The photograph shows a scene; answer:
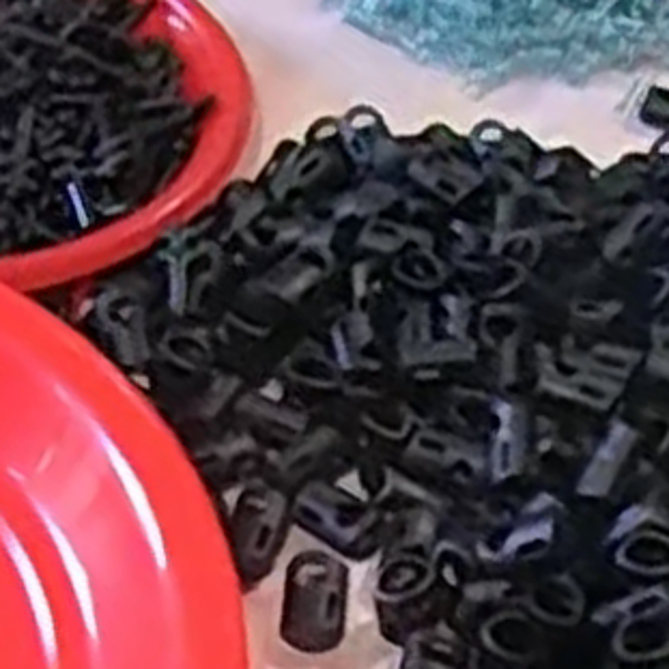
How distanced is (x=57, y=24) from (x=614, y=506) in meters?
0.220

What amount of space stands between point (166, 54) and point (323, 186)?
0.252 feet

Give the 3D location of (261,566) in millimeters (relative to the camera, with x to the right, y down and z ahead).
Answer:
(-16, 52, 352)

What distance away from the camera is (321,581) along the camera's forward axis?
343 millimetres

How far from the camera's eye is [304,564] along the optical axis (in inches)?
13.62

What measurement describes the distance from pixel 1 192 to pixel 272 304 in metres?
0.083

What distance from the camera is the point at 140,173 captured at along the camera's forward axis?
1.410ft

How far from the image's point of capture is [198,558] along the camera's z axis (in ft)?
1.085

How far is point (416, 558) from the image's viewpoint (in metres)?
0.348

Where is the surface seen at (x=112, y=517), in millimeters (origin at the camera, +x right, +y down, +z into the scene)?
(-48, 40, 341)

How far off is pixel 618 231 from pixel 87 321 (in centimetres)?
13.5

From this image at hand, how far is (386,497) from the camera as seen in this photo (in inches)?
14.08

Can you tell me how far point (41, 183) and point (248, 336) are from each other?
7.6cm

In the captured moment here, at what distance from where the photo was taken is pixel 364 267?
39.9 centimetres

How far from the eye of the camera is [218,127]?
441 millimetres

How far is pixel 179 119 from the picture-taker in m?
0.447

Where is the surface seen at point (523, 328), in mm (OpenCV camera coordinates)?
(45, -1, 380)
